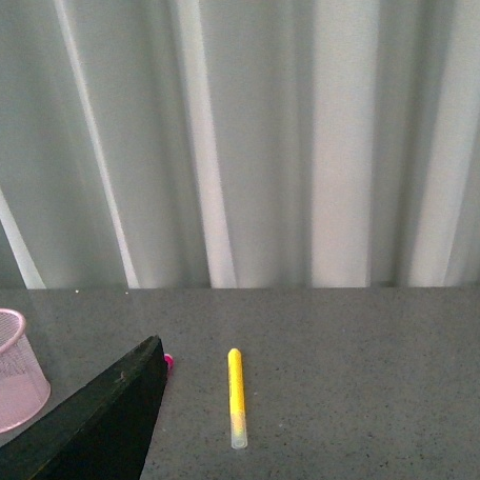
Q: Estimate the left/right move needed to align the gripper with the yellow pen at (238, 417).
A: left by 68 millimetres
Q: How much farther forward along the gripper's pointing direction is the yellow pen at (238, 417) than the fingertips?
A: about 213 millimetres
